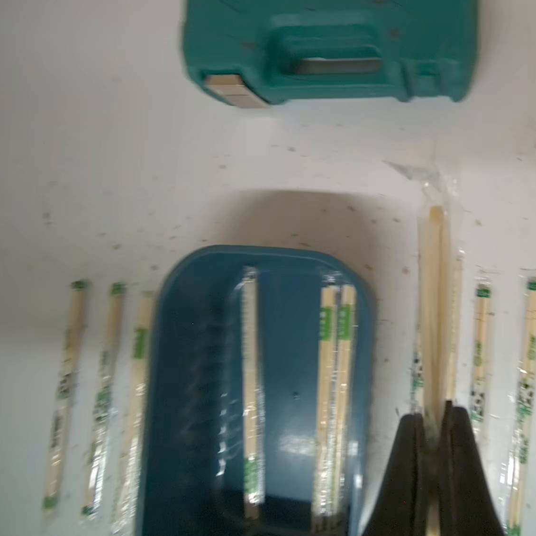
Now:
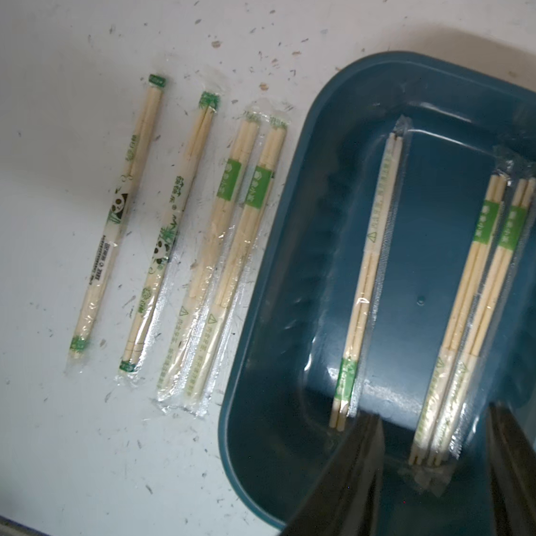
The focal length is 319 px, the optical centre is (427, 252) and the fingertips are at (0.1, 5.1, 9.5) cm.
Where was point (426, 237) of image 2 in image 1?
[288, 346]
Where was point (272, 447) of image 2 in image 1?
out of view
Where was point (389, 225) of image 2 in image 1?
[259, 346]
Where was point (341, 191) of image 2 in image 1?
[216, 331]
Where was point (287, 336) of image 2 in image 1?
[194, 455]
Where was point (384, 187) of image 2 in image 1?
[248, 319]
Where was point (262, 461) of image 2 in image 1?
out of view
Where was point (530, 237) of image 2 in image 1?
[358, 327]
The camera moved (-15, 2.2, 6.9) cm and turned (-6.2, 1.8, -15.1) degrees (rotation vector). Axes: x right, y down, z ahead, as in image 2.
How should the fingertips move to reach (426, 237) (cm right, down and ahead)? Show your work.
Match in image 1: (288, 346)
Lens distortion: small
Without the rotation = (288, 346) rotated by (6.2, -1.8, 15.1) degrees = (264, 271)
Parallax in x = 264 - 426 = -162 px
Pixels from centre = 264 - 427 = -163 px
Depth = (focal length × move right - pixels from centre × move ahead) / parallax = (319 × (-15) - (-163) × 6.9) / (-162) = (-4785 - (-1124.7)) / (-162) = -3660.3 / (-162) = 22.6 cm
Right of the camera = (x - centre x) × depth / focal length = (426 - 427) × 22.6 / 319 = -0.1 cm
Down from the camera = (y - centre y) × depth / focal length = (237 - 252) × 22.6 / 319 = -1.1 cm
From the fingertips = (right, down, depth) - fingertips = (-0.1, -1.1, 22.6) - (0.1, 5.1, 9.5) = (-0.2, -6.2, 13.1) cm
Between the fingers? no
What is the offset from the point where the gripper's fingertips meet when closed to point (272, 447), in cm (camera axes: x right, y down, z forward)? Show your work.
Match in image 1: out of view, so can't triangulate
Depth by eye ≈ 20.8 cm
Right of the camera ≈ -10.2 cm
Down from the camera ≈ 11.9 cm
From the fingertips = (right, down, depth) - fingertips = (-10.2, 11.9, 20.8) - (0.1, 5.1, 9.5) = (-10.3, 6.8, 11.3) cm
Between the fingers? no
